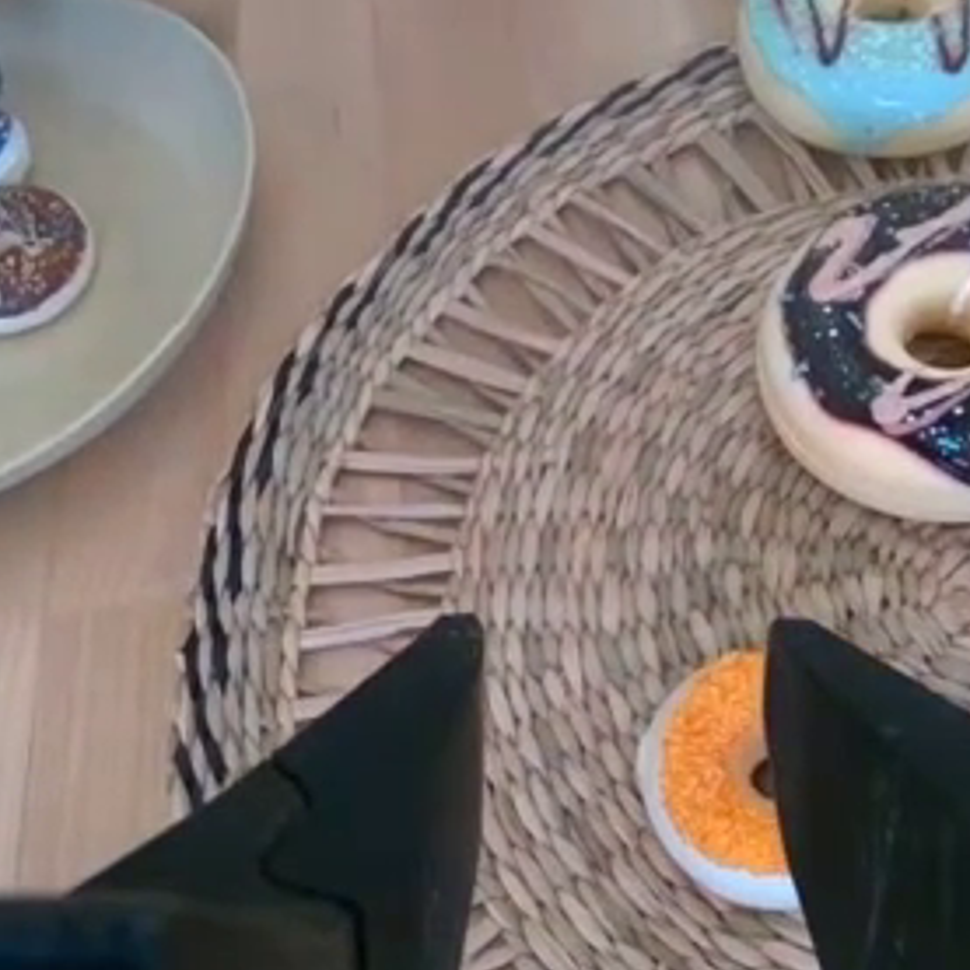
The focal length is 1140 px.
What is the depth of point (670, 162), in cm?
32.3
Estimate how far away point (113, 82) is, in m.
0.361
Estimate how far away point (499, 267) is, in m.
0.312
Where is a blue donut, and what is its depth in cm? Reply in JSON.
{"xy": [901, 22], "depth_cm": 29.2}
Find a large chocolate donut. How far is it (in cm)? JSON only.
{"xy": [947, 341], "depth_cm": 25.1}
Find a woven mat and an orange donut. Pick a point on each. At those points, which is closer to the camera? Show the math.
Woven mat: pixel (460, 509), depth: about 27.7 cm
Orange donut: pixel (726, 775), depth: about 21.8 cm
Compare the depths: 21.8 < 27.7
Closer to the camera: orange donut
